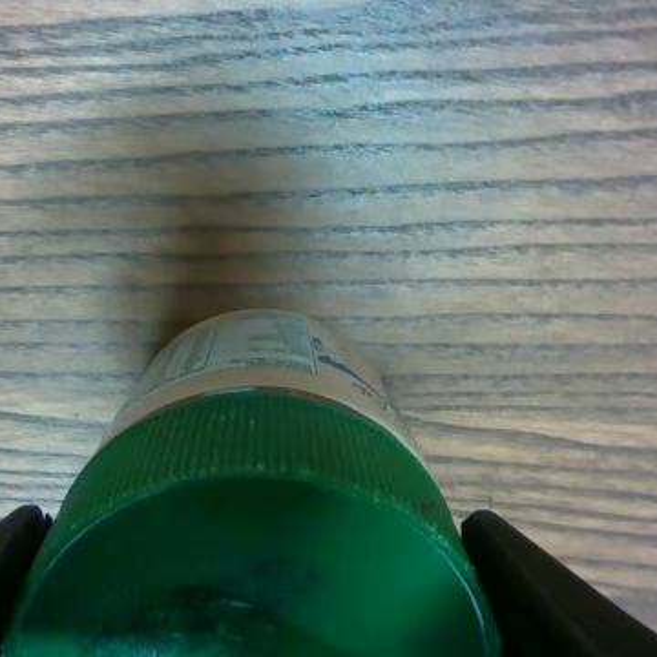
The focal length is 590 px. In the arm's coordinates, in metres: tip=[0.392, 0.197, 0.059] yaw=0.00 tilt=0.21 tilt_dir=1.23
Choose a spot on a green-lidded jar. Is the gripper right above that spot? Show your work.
Green-lidded jar: at (250, 539)
Going straight down, the gripper lands at: (271, 542)
Error right in the picture ≈ -0.004 m
Error up in the picture ≈ 0.015 m
Picture right, in the arm's axes = (cos(yaw), sin(yaw)) = (cos(0.00), sin(0.00)) = (1.000, 0.000)
Picture up, in the arm's axes = (-sin(yaw), cos(yaw)) = (0.000, 1.000)
Move = error right × picture right + error up × picture up = -0.004 × (1.000, 0.000) + 0.015 × (0.000, 1.000) = (-0.004, 0.015) m
Target = tip + move = (0.392, 0.197) + (-0.004, 0.015) = (0.388, 0.212) m
Length of the move = √((-0.004)² + 0.015²) = 0.016 m
Lined up (within 0.02 m)? 0.016 < 0.02, so yes
